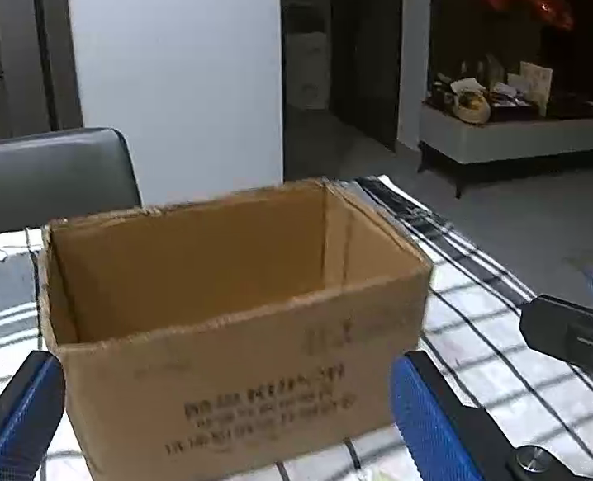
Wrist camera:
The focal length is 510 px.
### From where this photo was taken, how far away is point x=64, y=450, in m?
around 0.34 m

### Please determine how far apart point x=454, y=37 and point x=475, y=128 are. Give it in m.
around 0.56 m

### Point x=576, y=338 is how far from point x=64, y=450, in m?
around 0.36 m

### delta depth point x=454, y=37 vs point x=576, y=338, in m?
around 2.29 m

